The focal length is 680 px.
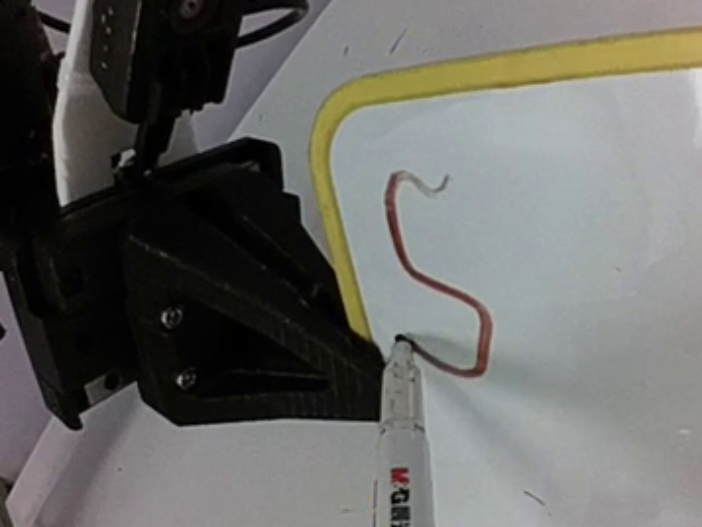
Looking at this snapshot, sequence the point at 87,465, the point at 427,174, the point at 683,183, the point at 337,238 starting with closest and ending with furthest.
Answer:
the point at 683,183 < the point at 427,174 < the point at 337,238 < the point at 87,465

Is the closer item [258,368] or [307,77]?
[258,368]

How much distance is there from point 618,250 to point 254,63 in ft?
1.930

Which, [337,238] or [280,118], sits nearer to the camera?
[337,238]

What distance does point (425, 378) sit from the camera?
151mm

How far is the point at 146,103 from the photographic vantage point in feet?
0.553

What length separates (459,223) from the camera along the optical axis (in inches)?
4.81

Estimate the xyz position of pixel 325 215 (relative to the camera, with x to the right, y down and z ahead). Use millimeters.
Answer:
(-6, -11, 150)

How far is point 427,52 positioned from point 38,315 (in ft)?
1.261

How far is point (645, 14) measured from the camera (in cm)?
36.3

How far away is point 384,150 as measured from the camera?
0.129 meters

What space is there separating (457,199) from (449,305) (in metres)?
0.024

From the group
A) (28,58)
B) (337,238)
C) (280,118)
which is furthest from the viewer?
(280,118)

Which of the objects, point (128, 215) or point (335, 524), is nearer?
point (128, 215)

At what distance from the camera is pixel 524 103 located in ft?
0.330

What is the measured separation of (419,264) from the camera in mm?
135

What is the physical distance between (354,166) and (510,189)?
0.123 ft

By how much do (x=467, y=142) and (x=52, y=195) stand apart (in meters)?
0.161

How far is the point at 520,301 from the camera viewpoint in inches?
4.72

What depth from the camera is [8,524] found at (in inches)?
20.27

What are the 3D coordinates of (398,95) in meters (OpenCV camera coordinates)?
(0.008, -0.031, 0.121)

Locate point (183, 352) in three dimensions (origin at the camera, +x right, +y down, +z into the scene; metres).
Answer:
(-0.047, 0.025, 0.186)

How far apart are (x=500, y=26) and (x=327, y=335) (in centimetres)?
35.9
